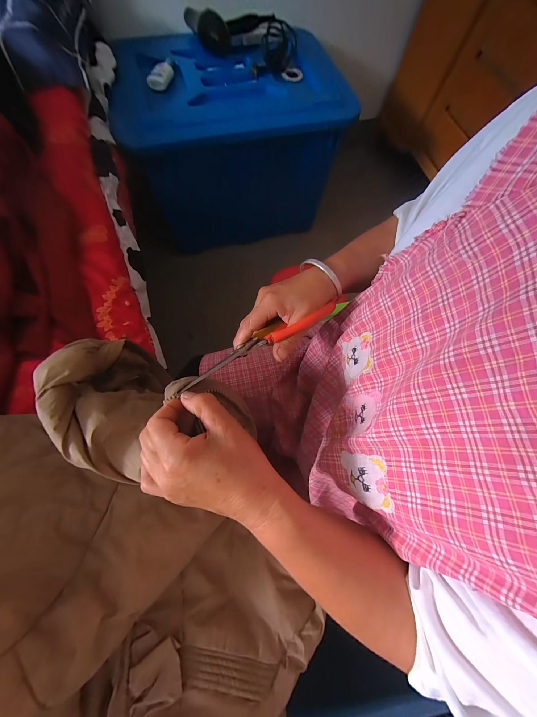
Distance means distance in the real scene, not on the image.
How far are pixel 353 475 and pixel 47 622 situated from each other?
0.30 m

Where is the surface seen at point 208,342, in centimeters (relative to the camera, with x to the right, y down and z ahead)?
(-27.6, -7.3, 114.2)

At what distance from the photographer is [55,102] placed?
560 mm

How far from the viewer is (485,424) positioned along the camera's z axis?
159 millimetres

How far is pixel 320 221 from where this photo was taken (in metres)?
1.24

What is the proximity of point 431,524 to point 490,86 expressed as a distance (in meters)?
1.55

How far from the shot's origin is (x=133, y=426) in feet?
0.86

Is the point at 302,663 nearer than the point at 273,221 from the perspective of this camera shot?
Yes

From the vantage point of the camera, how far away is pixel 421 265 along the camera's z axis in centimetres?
21.3

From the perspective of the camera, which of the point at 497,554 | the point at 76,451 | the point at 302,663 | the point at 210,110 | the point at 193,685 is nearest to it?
the point at 497,554

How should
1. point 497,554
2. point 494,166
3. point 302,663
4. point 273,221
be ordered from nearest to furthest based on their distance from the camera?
1. point 497,554
2. point 494,166
3. point 302,663
4. point 273,221

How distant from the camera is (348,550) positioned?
0.21 m

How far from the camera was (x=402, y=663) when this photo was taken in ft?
0.66

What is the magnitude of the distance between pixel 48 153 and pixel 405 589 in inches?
35.80

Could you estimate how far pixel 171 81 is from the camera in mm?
736

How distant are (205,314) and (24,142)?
0.69m

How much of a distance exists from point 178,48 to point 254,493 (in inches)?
51.08

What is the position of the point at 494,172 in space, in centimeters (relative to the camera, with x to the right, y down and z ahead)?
(15.9, -13.1, 17.4)

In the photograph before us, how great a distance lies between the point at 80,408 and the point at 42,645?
0.626 ft

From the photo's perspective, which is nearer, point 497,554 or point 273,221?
point 497,554

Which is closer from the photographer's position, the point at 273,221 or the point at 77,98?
the point at 77,98

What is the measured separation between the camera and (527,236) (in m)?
0.15

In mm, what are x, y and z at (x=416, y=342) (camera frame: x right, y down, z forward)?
(126, -14, 210)
